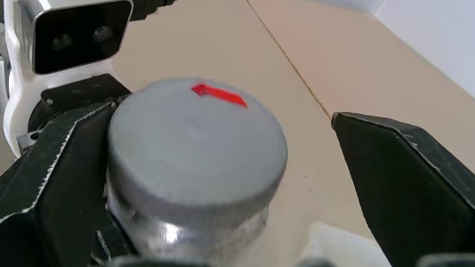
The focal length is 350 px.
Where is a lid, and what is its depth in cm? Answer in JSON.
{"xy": [197, 133], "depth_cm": 8.7}
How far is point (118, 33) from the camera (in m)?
0.153
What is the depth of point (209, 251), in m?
0.089
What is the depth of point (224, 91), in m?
0.111
